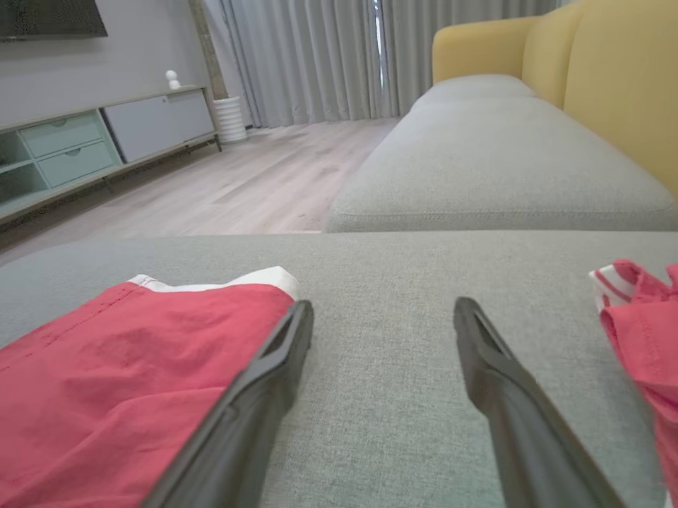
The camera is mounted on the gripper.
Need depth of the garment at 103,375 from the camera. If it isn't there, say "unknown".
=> About 17.9 centimetres.
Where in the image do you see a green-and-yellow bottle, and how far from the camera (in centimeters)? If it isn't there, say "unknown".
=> unknown
